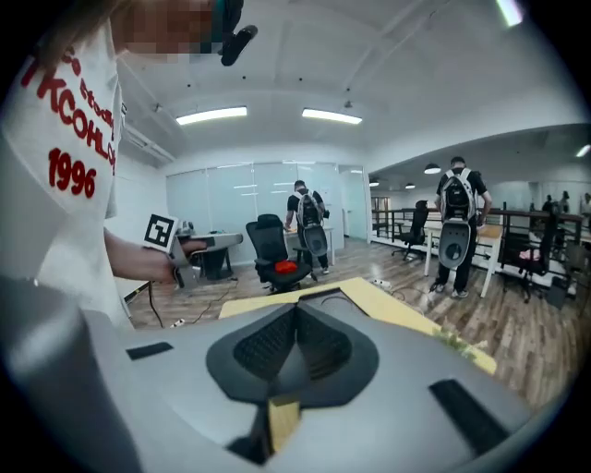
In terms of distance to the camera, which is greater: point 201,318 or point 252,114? Point 252,114.
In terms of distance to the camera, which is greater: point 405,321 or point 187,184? Point 187,184.
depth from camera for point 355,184 3.52 m.
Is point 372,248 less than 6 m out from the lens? Yep.
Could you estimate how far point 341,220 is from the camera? 3.44 m.
